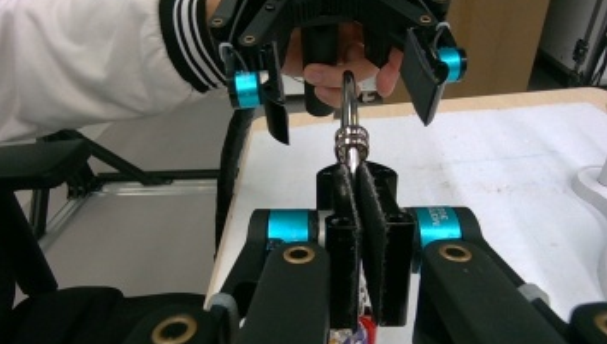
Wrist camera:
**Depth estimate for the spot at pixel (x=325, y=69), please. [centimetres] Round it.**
About 24 centimetres.

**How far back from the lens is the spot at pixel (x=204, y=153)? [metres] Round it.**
About 1.76 metres.

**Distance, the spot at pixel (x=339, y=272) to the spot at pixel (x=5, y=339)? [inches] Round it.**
About 20 inches.

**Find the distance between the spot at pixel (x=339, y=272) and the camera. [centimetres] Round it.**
About 8 centimetres.

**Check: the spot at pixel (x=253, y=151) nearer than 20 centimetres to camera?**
Nope.

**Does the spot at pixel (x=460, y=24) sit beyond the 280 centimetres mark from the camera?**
Nope.

